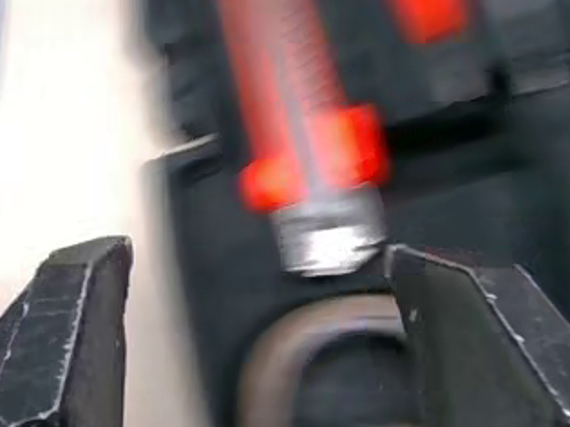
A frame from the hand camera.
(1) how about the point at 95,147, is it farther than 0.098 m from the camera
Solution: yes
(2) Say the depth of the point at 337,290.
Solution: roughly 0.176 m
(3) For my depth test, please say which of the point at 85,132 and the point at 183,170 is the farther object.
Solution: the point at 85,132
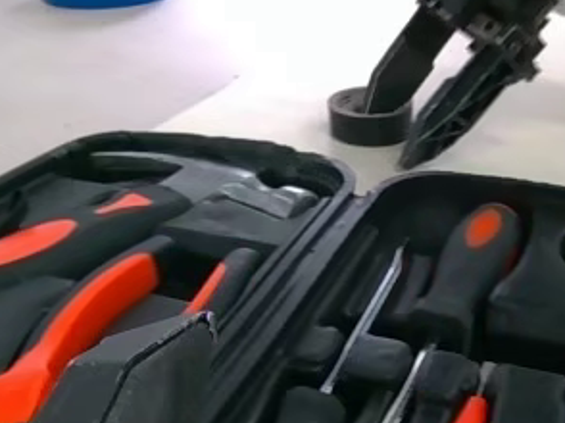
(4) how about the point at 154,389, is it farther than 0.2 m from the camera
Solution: no
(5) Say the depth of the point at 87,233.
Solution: roughly 0.285 m
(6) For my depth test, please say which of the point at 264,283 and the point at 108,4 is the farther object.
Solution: the point at 108,4
